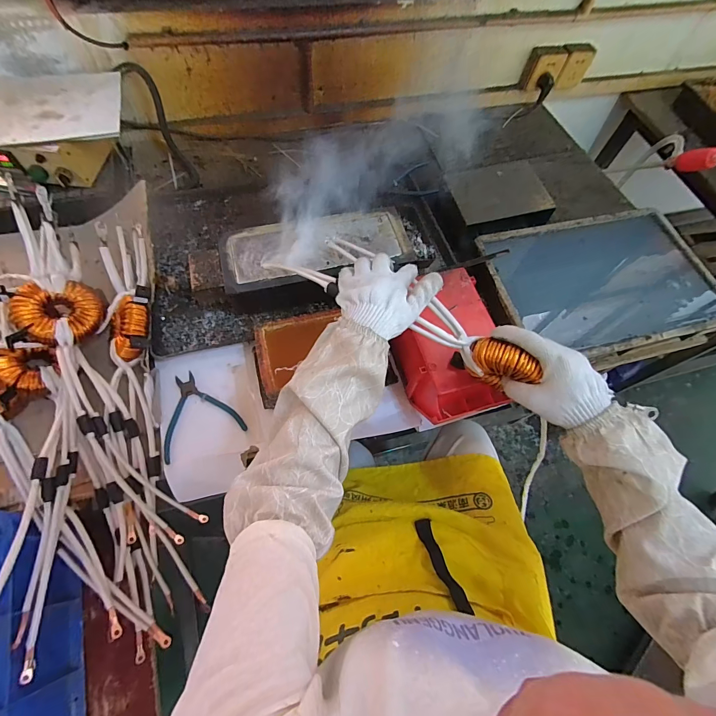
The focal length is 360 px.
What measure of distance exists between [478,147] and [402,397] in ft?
2.54

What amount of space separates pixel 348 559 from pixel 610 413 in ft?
1.25

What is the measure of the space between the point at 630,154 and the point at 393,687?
1.58 meters

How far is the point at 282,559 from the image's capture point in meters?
0.27

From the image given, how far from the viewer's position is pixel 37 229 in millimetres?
612

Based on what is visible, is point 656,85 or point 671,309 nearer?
point 671,309

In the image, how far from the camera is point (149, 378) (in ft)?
1.92

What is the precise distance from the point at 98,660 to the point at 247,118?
1123 mm

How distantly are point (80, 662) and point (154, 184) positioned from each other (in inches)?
35.44

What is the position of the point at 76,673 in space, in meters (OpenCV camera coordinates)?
(-0.410, 0.459, 0.522)

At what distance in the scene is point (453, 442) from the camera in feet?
2.31

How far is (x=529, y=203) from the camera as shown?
0.75 metres

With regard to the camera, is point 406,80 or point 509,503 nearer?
point 509,503

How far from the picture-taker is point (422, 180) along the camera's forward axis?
2.713ft

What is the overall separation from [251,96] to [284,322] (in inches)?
25.48

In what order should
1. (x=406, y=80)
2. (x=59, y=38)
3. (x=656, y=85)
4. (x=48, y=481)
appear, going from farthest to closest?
(x=656, y=85) > (x=406, y=80) > (x=59, y=38) > (x=48, y=481)

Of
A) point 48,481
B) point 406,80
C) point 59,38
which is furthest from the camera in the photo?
point 406,80

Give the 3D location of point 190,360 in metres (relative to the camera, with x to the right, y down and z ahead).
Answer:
(-0.291, 0.005, 0.622)

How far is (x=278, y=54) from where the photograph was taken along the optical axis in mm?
810

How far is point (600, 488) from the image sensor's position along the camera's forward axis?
39.0 cm

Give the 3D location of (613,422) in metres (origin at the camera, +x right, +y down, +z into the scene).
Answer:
(0.261, 0.066, 0.366)

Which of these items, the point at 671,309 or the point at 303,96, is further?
the point at 303,96

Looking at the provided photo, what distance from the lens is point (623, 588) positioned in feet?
1.22
